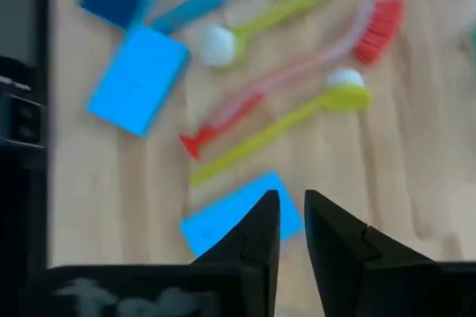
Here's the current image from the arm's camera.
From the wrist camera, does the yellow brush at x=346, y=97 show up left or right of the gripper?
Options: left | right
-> right
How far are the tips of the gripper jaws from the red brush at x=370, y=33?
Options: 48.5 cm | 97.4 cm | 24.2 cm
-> 24.2 cm
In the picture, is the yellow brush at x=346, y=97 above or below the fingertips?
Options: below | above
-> above
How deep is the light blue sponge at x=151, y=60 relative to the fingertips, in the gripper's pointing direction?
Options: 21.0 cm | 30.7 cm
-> 21.0 cm
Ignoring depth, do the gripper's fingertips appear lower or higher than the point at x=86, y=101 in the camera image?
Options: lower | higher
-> lower
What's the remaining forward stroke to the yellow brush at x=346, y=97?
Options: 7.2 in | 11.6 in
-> 7.2 in
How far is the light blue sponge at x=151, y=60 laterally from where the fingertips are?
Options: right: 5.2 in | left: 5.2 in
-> left: 5.2 in
